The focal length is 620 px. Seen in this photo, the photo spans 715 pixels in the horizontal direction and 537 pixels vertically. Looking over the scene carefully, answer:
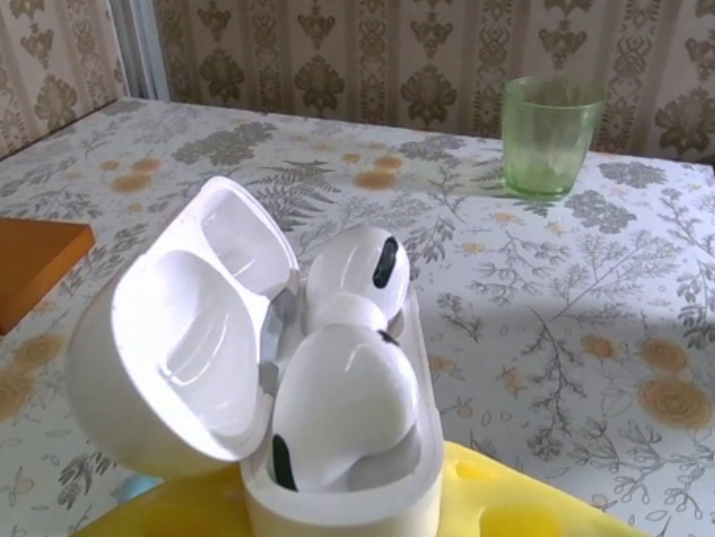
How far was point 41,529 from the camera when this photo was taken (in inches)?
11.47

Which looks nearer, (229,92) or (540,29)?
(540,29)

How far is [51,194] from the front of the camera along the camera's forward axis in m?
0.580

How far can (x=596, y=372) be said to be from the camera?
1.232ft

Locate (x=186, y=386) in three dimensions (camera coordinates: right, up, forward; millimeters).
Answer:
(-17, -12, 60)

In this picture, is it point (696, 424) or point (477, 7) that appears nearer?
point (696, 424)

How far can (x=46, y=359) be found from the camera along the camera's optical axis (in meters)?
0.390

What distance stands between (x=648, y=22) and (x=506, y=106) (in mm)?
203

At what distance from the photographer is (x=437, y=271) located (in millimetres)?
465

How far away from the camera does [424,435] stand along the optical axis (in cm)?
6.5

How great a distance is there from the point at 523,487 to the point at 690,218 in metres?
0.524

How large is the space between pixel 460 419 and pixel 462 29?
47.9cm

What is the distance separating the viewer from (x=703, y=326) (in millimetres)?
409

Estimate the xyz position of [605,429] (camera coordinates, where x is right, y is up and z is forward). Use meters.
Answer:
(0.136, -0.088, 0.340)

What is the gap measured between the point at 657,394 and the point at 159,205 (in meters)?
0.428

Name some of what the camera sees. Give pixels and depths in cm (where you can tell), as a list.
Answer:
- clear green drinking glass (551,134)
- rounded white plastic charging case (350,517): 5.6 cm

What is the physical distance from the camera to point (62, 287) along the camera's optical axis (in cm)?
45.4

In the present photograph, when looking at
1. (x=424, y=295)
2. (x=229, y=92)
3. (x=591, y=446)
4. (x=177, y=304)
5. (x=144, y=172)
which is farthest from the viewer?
(x=229, y=92)
